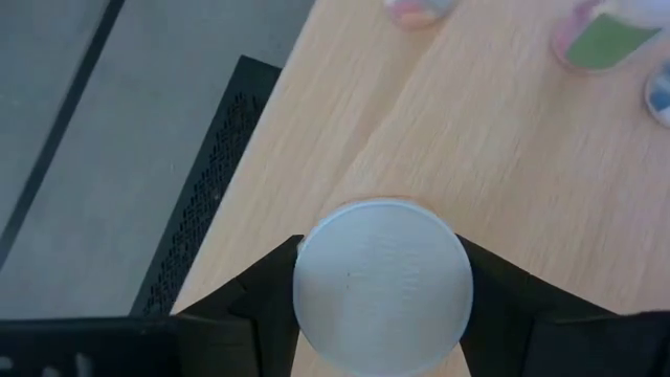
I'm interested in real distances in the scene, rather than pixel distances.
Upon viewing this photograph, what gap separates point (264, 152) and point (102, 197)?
115.6 centimetres

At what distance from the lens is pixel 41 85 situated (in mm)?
1172

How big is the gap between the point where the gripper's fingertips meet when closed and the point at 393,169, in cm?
6.1

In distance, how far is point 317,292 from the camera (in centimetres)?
8.3

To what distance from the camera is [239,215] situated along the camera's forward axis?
17.2 cm

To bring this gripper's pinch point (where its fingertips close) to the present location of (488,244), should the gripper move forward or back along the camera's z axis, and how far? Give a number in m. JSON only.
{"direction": "forward", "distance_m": 0.038}

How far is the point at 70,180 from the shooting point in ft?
3.645

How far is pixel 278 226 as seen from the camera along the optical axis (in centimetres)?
16.8

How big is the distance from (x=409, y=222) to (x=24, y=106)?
1.601m

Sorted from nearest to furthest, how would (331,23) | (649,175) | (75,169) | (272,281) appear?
(272,281), (649,175), (331,23), (75,169)

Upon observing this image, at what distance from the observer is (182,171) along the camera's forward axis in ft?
3.294

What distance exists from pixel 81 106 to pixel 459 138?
136.6cm

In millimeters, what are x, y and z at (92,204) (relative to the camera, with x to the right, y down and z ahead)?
(-792, 41, 1082)

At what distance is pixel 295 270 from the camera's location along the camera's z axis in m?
0.085

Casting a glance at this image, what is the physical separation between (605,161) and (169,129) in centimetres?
111.2

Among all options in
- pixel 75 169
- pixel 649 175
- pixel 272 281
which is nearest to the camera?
pixel 272 281

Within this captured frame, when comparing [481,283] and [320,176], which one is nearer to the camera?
[481,283]

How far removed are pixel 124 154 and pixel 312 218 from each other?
3.720 ft

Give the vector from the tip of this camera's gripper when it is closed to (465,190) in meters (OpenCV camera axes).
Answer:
(0.047, -0.020, 0.043)

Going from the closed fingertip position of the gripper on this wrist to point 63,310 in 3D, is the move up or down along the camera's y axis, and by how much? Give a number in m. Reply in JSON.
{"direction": "down", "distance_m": 0.359}

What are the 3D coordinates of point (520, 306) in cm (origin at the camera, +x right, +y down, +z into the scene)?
(3.5, 2.2, 6.4)

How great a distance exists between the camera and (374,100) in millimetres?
165

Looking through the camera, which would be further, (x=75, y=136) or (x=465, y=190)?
(x=75, y=136)

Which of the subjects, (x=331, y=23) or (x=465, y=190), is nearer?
(x=465, y=190)

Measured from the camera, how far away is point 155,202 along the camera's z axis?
1022 mm

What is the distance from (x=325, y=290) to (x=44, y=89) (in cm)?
154.0

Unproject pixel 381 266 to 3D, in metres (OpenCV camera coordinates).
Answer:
(0.010, 0.018, 0.081)
